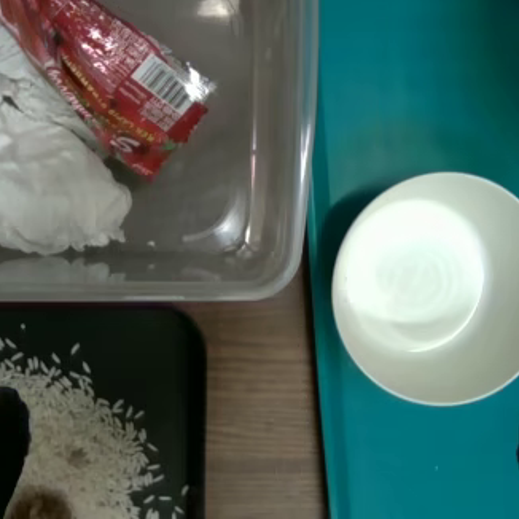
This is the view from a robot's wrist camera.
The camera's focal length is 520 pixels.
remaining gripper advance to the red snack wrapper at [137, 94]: 0.195 m
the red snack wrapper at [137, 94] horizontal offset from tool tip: 0.070 m left
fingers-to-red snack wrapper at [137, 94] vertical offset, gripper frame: 0.021 m up
